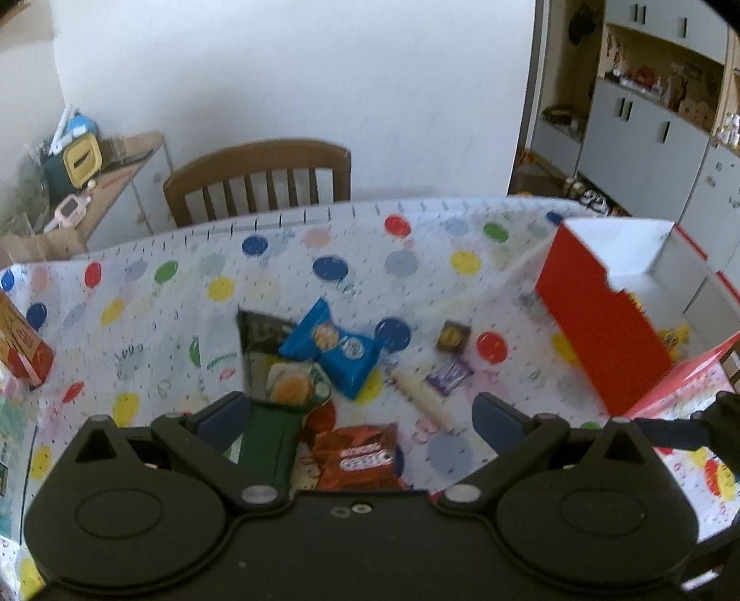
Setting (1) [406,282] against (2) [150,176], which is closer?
(1) [406,282]

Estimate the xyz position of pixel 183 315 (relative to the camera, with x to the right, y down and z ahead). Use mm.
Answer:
(-219, 0, 379)

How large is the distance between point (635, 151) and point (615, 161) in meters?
0.209

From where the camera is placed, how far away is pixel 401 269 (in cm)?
43.0

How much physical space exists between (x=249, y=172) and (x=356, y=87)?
490 millimetres

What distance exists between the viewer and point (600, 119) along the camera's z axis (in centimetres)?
166.1

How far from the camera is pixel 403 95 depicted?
95.5 centimetres

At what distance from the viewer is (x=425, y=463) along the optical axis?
265 mm

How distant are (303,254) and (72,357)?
0.356 metres

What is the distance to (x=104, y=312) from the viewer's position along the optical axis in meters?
0.387

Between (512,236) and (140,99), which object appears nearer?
(512,236)

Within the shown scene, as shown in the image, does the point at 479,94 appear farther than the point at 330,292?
Yes

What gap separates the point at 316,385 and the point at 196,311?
0.648ft

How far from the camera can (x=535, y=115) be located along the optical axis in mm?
2318

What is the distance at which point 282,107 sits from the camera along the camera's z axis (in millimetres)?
917

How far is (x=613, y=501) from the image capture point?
0.153 feet

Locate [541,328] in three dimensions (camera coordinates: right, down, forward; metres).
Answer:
(0.205, 0.015, 0.360)
